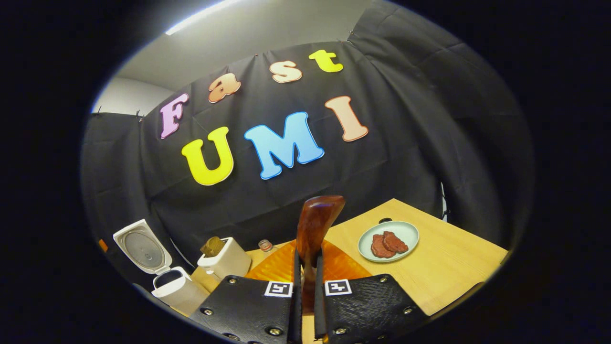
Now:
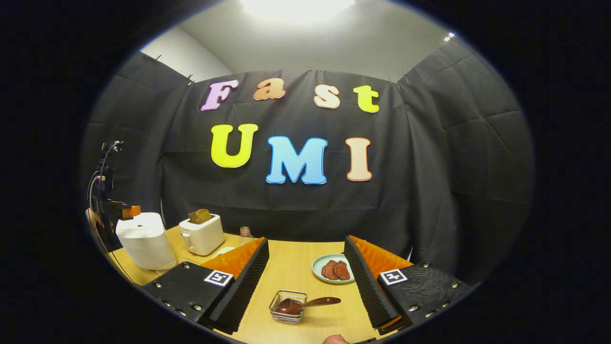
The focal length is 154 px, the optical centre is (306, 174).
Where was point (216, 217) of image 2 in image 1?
[230, 239]
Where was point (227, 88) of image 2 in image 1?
[178, 105]
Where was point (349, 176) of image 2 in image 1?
[345, 137]
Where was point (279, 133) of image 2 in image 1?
[253, 124]
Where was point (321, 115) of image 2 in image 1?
[288, 91]
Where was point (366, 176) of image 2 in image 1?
[362, 131]
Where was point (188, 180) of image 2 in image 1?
[186, 212]
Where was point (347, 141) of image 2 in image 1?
[327, 104]
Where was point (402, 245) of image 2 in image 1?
[431, 188]
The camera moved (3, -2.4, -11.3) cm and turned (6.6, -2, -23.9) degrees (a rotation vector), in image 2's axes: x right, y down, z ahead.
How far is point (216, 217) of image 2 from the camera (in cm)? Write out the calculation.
In image 1: (230, 239)
Lens distortion: too large to triangulate
Estimated depth: about 65.1 cm
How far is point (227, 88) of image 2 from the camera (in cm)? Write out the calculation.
In image 1: (178, 105)
Lens distortion: too large to triangulate
Estimated depth: about 95.3 cm
